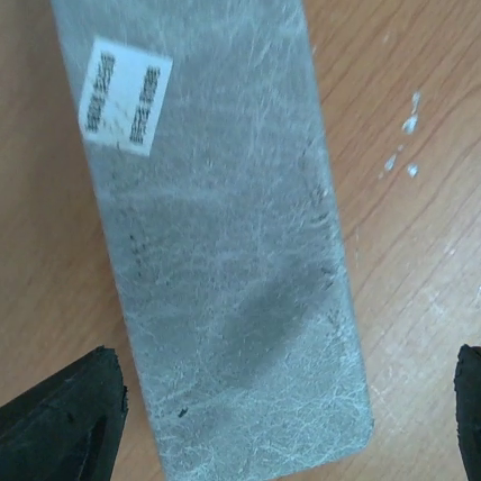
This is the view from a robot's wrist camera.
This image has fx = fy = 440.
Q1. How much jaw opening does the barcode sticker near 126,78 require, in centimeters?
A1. 2.0 centimeters wide.

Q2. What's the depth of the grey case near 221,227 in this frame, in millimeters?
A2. Approximately 121 millimeters.

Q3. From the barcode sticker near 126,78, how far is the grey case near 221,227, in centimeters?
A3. Looks like 4.6 centimeters.

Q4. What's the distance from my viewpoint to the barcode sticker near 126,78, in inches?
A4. The barcode sticker near 126,78 sits about 4.5 inches away.

